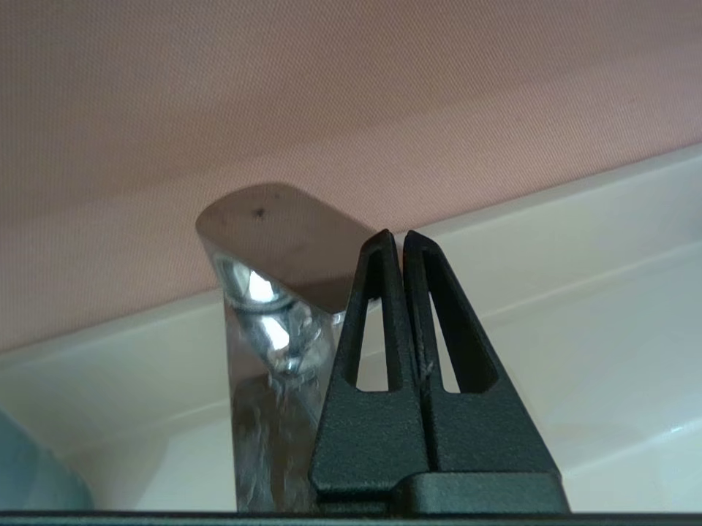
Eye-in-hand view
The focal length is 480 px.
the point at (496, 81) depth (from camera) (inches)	10
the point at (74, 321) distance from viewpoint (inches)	11
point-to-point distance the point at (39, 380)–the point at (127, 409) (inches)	2
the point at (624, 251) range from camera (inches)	13
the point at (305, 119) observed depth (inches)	10
